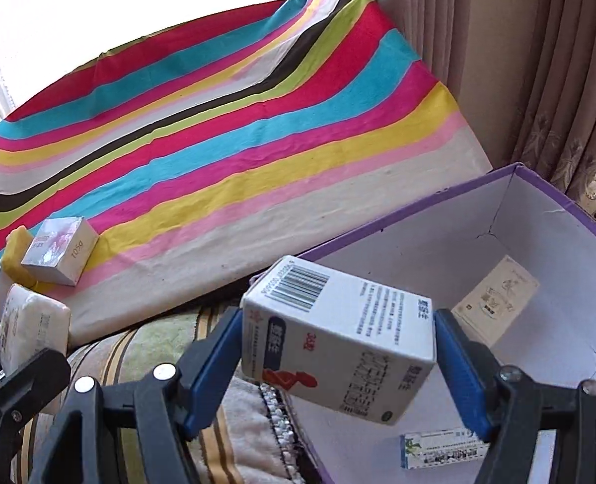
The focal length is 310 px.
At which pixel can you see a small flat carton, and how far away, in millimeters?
(443, 450), 187 millimeters

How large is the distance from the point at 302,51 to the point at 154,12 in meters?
0.407

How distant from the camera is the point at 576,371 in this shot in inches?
8.00

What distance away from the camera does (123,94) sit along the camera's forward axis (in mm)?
543

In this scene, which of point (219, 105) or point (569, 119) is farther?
point (569, 119)

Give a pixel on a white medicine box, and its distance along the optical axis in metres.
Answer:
(339, 343), 0.094 metres

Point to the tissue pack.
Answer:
(32,325)

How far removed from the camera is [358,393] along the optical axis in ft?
0.328

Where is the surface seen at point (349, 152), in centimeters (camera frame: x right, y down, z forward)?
(5.5, -9.7, 31.5)

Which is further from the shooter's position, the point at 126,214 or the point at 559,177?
the point at 559,177

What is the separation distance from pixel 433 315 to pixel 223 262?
17.6 cm

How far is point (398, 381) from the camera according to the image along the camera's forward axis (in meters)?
0.092

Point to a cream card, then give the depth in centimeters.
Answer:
(495, 300), 23.3 centimeters

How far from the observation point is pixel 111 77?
20.56 inches

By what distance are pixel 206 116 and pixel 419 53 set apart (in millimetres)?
405

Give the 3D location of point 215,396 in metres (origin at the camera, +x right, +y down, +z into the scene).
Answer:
(-0.028, 0.050, 0.088)

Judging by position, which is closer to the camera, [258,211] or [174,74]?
[258,211]

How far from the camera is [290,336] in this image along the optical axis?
100 millimetres

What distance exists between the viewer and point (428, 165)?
284mm

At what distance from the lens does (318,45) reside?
1.369 feet

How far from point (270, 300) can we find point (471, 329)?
8.12 inches
